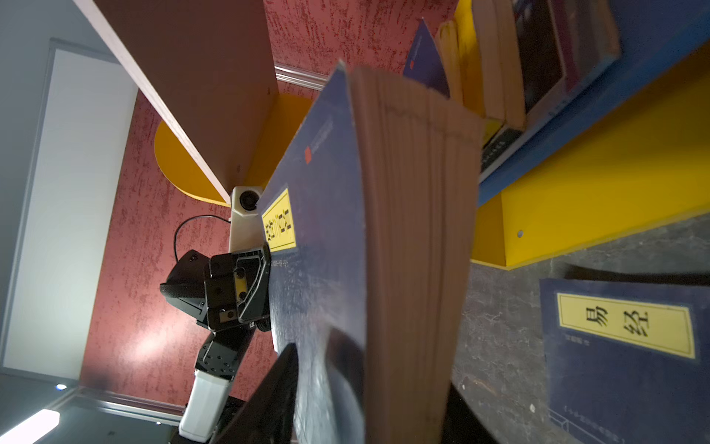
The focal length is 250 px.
Camera distance of point (600, 185) (cm)? 24.4 centimetres.
What depth does the camera see point (518, 279) at (cm)? 33.9 centimetres.
Camera distance of point (320, 57) (cm)? 66.9 centimetres.
How far does point (600, 185) sit from point (483, 330) (cm)? 24.5 centimetres.
Which is the closer of the two, point (274, 255) or point (483, 330)? Point (274, 255).
Depth to point (478, 319), please. Give it in cm. 40.6 centimetres.
How much distance separates the camera from point (489, 289) (cm)? 39.5 centimetres.
